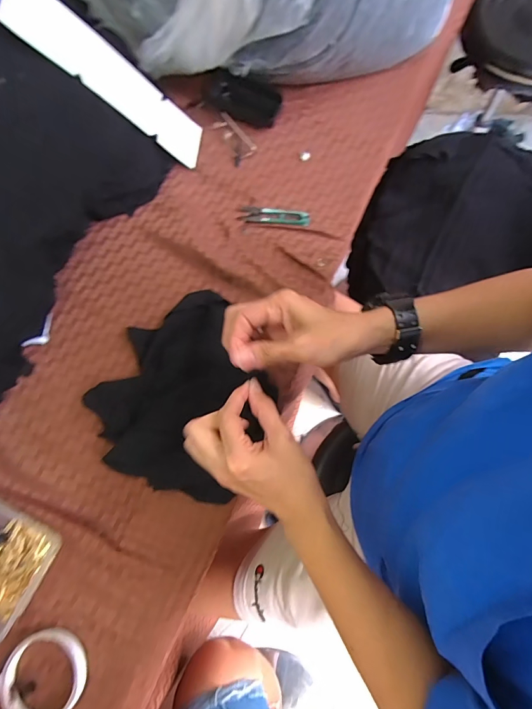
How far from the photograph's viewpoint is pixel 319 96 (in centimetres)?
59.2

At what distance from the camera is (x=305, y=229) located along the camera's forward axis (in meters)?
0.52

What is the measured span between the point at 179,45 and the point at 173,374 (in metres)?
0.42

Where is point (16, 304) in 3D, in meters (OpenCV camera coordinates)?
(-0.310, -0.058, 0.474)

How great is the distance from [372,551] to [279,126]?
0.62 metres

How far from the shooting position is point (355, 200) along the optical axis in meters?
0.53

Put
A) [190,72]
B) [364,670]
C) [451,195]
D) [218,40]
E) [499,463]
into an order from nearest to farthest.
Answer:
[499,463], [364,670], [218,40], [190,72], [451,195]

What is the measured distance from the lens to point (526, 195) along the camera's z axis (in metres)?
0.64

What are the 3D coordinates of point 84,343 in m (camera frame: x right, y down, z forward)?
(-0.240, -0.010, 0.493)

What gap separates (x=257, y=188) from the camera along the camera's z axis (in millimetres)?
549

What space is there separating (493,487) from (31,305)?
54.7 centimetres

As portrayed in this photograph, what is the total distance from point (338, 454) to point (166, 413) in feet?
1.07

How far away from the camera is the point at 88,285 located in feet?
1.71

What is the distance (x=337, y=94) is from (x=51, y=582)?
0.78 metres

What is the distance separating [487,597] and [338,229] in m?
0.46

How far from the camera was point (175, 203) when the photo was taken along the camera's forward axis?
1.775ft

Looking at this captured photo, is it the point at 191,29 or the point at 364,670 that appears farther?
the point at 191,29

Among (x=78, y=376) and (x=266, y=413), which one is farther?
(x=78, y=376)

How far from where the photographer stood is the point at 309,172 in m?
0.55

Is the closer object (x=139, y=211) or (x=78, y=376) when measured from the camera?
(x=78, y=376)

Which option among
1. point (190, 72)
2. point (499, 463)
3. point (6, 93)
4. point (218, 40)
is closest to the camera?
point (499, 463)

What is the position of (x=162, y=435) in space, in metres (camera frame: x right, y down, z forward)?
(-0.117, 0.096, 0.406)

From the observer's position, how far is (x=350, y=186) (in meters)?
0.54
